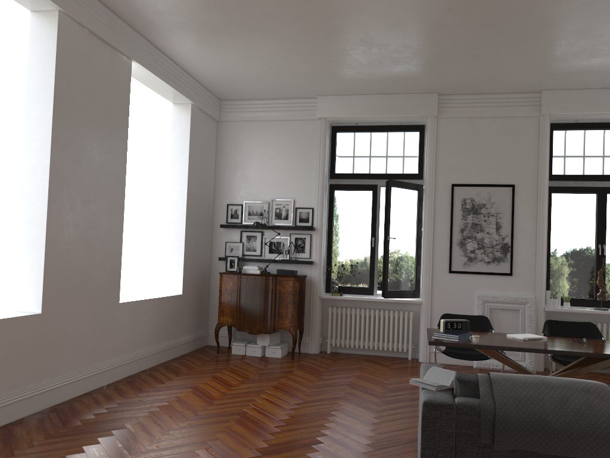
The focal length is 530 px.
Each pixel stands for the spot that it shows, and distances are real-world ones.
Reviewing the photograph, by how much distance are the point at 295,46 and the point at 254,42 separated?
0.49 meters

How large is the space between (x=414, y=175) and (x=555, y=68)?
2.43m

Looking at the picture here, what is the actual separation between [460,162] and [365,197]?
1.54 m

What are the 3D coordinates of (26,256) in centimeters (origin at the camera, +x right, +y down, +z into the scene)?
(-254, 14, 481)

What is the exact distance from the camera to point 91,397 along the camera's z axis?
526 cm

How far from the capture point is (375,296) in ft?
27.2

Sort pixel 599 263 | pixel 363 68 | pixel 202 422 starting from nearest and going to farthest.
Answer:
pixel 202 422 → pixel 363 68 → pixel 599 263

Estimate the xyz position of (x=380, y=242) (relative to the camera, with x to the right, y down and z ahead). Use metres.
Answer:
(1.62, 0.04, 11.37)

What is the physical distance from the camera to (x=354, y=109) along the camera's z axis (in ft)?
26.5

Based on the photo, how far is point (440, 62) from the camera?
6.64m

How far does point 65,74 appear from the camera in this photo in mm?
4974

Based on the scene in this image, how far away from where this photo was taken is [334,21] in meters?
5.61

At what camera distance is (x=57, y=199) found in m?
4.91

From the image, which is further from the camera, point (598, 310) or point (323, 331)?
point (323, 331)

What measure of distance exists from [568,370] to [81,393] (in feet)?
15.8

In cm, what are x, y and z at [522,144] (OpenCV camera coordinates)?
(316, -139, 767)

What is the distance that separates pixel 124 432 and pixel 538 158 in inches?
255

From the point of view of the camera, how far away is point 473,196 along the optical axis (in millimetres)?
7777

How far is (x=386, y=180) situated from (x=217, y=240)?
2.89 meters

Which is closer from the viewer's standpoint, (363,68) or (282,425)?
(282,425)

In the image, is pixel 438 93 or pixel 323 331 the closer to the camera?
pixel 438 93

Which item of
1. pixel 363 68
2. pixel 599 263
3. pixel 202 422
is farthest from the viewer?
pixel 599 263

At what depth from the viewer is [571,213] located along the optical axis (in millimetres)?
7762
